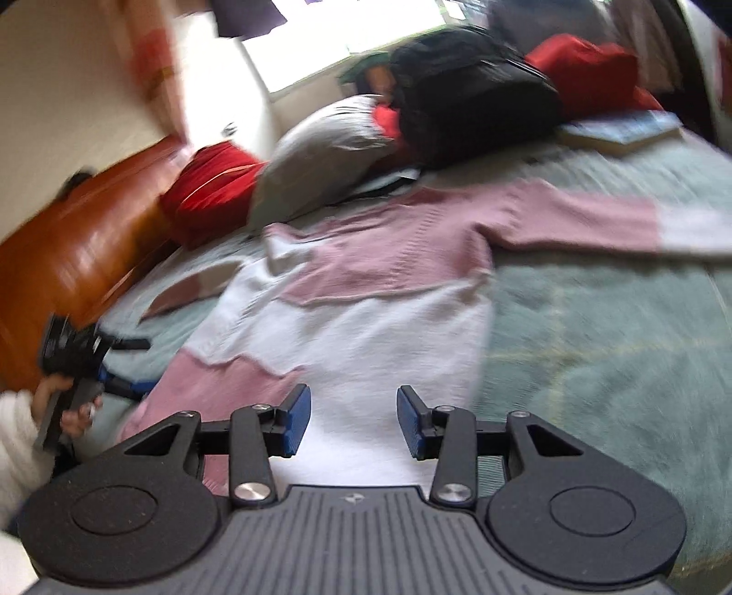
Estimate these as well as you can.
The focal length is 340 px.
Range to the pale green blanket at <594, 347> in mm? Digits only.
Answer:
187
Tell me the distance from the viewpoint to the spot at pixel <121, 171>. [mm] Digits only.
Answer:
1256
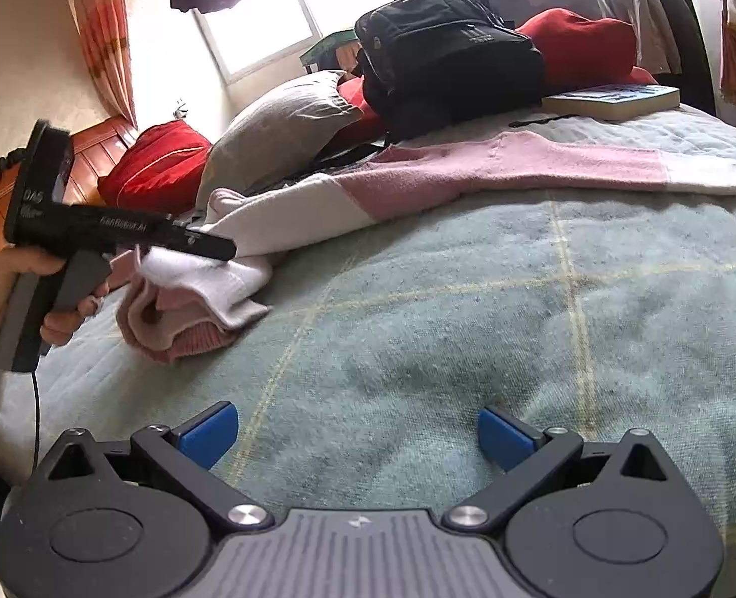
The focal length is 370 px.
Range to the sweater at <206, 301> in mm? Digits only.
Answer:
228
Tell me the distance from the viewpoint to the spot at pixel <506, 15>. [mm] Digits only.
Answer:
1272
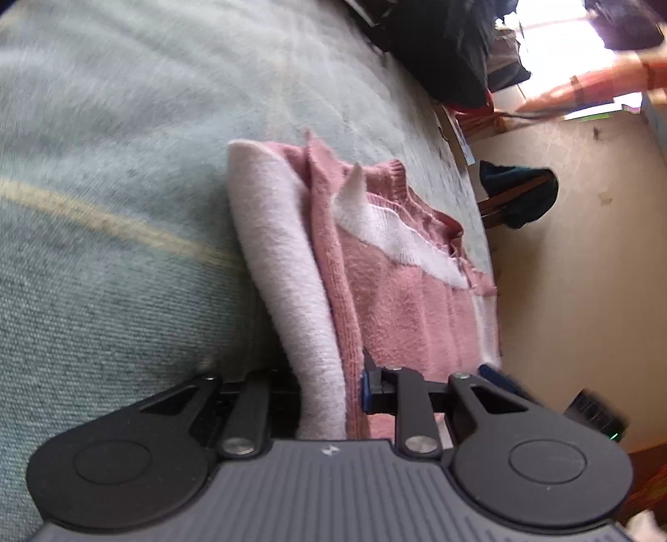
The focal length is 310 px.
Range to the pale green bedspread at <116, 124> in mm? Digits only.
Answer:
79
Tell me the distance from the viewpoint to the spot at pixel <432, 226>. [mm] Digits only.
Answer:
328
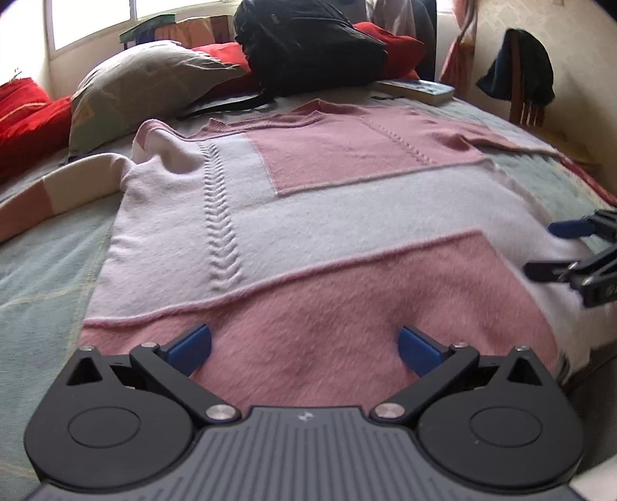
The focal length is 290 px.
Range to the book at <420, 87> in mm? Digits only.
Answer:
676
Tell me the distance from the viewpoint to the black backpack at <309, 46>. [mm] Digits only.
Answer:
493
